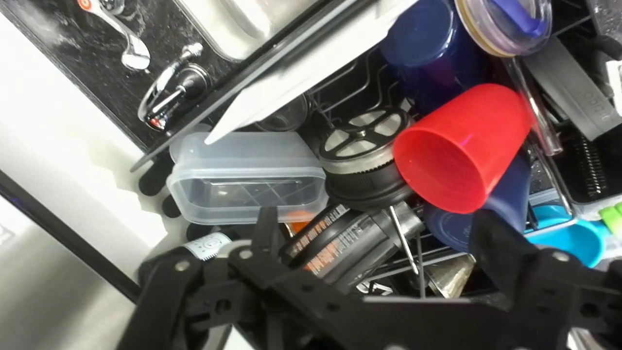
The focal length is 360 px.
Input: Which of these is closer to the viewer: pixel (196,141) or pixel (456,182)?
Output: pixel (456,182)
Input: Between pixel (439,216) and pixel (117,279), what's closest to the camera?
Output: pixel (117,279)
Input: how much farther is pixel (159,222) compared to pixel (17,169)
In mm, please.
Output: 67 mm
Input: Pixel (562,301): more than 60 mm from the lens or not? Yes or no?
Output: yes
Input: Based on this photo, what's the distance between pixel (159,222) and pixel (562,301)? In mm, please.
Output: 291 mm
